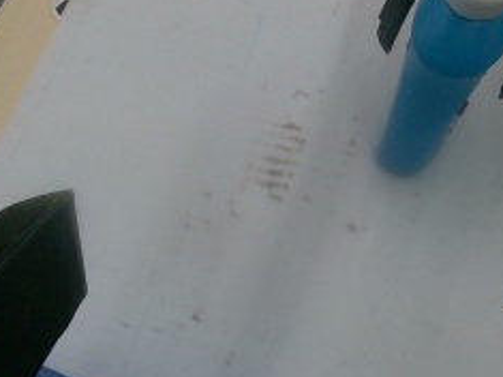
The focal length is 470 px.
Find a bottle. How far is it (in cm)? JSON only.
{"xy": [467, 16], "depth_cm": 22.6}
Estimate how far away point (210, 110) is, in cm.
42.6
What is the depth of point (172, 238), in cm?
39.4
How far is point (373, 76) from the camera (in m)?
0.42
